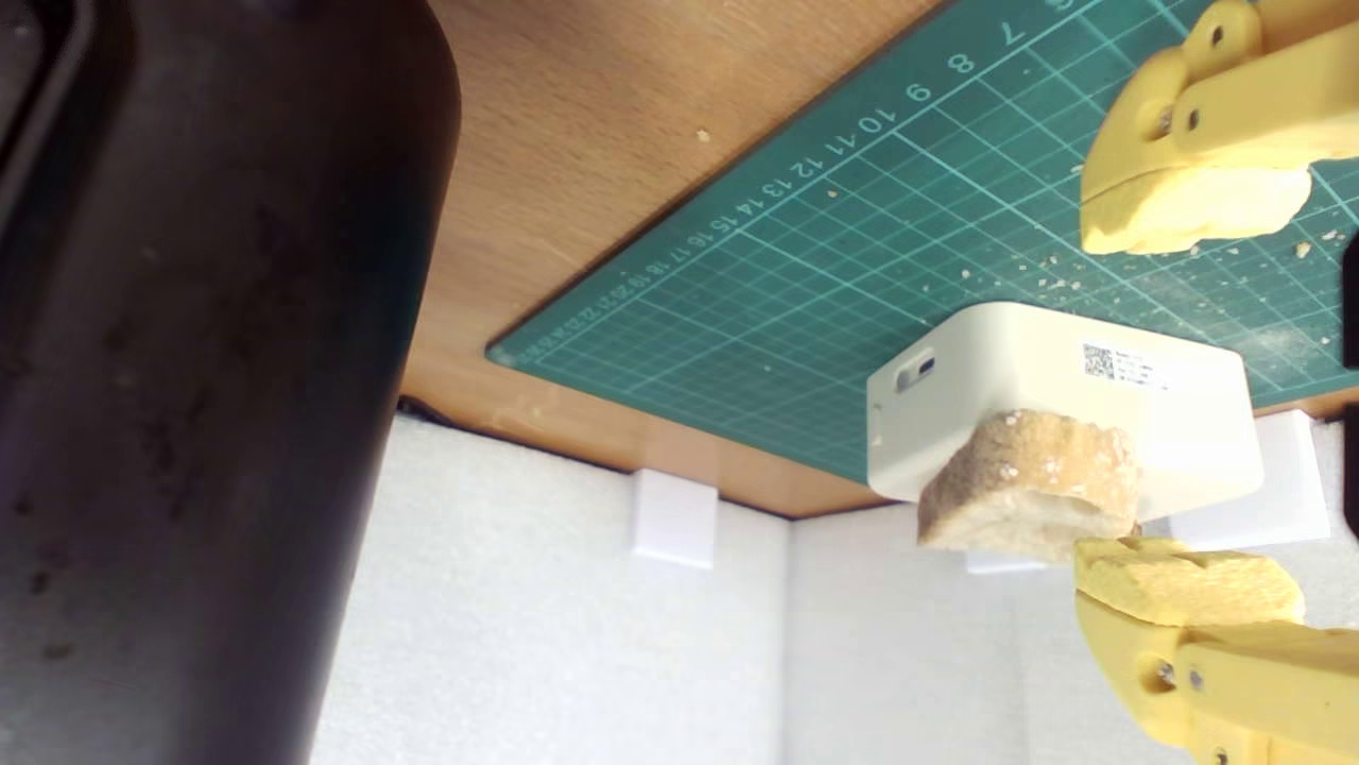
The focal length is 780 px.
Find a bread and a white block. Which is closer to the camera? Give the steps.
Bread: pixel (1031, 490), depth: about 29.0 cm
White block: pixel (672, 500), depth: about 64.9 cm
Compare the depths: 29.0 < 64.9
Closer to the camera: bread
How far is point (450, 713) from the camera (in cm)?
51.7
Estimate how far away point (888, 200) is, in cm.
28.2
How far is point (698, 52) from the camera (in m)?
0.233
